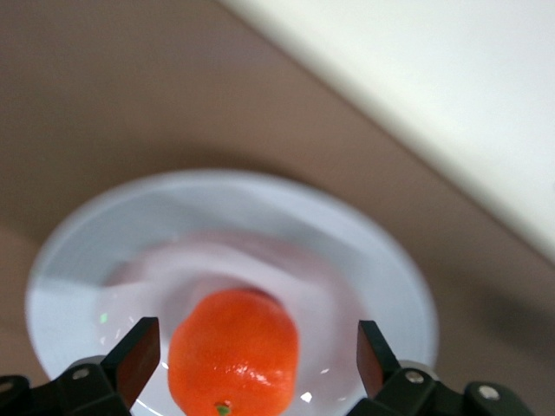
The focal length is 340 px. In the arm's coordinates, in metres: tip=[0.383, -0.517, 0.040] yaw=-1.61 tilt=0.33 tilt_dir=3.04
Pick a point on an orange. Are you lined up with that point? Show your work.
Orange: at (232, 352)
Where the gripper would land: (259, 338)
Offset right in the image ≈ -0.011 m
Offset up in the image ≈ 0.002 m
Image right, in the arm's axes = (cos(yaw), sin(yaw)) = (cos(-1.61), sin(-1.61)) = (-0.039, -0.999)
Image up, in the arm's axes = (-sin(yaw), cos(yaw)) = (0.999, -0.039)
Move = offset right × image right + offset up × image up = -0.011 × (-0.039, -0.999) + 0.002 × (0.999, -0.039) = (0.002, 0.011) m
New position = tip + move = (0.383, -0.517) + (0.002, 0.011) = (0.385, -0.506) m
Distance to move = √(0.002² + 0.011²) = 0.011 m
Lined up (within 0.02 m)? 0.011 < 0.02, so yes
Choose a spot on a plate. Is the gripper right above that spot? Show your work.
Plate: at (78, 260)
Where the gripper would land: (259, 338)
Offset right in the image ≈ -0.102 m
Offset up in the image ≈ 0.026 m
Image right, in the arm's axes = (cos(yaw), sin(yaw)) = (cos(-1.61), sin(-1.61)) = (-0.039, -0.999)
Image up, in the arm's axes = (-sin(yaw), cos(yaw)) = (0.999, -0.039)
Move = offset right × image right + offset up × image up = -0.102 × (-0.039, -0.999) + 0.026 × (0.999, -0.039) = (0.030, 0.101) m
New position = tip + move = (0.383, -0.517) + (0.030, 0.101) = (0.413, -0.416) m
Distance to move = √(0.030² + 0.101²) = 0.105 m
Lined up (within 0.02 m)? 0.105 ≥ 0.02, so no
